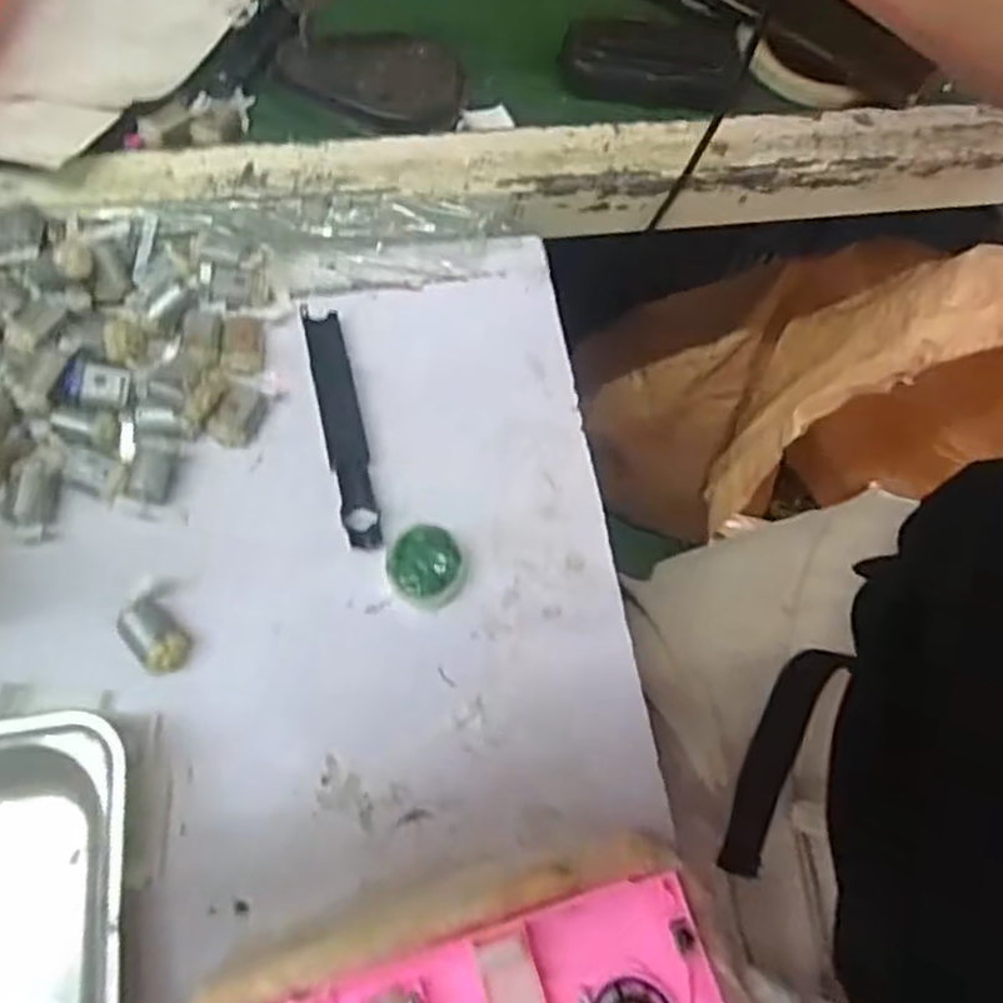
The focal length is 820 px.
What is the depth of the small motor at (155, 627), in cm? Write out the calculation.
Edges: (129, 602), (182, 670)
Real size ~ 3.5 cm
Apparent size = sqrt((182 - 129)**2 + (670 - 602)**2) = 86 px
Distance from the camera = focal length * real size / apparent size = 820 * 3.5 / 86 = 33.4 cm
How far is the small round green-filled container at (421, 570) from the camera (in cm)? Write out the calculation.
Edges: (426, 524), (426, 607)
Real size ~ 3.6 cm
Apparent size = 607 - 524 = 83 px
Distance from the camera = focal length * real size / apparent size = 820 * 3.6 / 83 = 35.6 cm
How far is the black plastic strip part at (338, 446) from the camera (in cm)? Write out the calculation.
Edges: (321, 316), (368, 551)
Real size ~ 11.4 cm
Apparent size = sqrt((368 - 321)**2 + (551 - 316)**2) = 240 px
Distance from the camera = focal length * real size / apparent size = 820 * 11.4 / 240 = 39.0 cm
